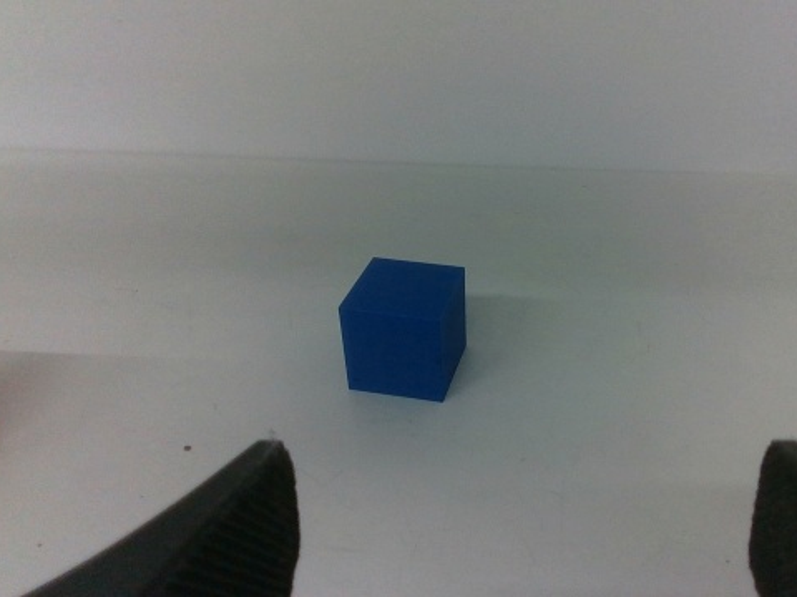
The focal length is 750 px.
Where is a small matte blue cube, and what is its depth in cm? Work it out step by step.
Pixel: (404, 304)
Edge pixels: (394, 394), (409, 262)
Size in pixels = √((409 - 394)² + (394 - 262)²) = 133 px
Physical size ≈ 6.8 cm
Depth = focal length · physical size / size in pixels = 750 · 6.8 / 133 = 38.3 cm
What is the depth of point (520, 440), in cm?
36.7
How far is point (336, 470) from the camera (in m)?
0.348
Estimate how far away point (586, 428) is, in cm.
37.4
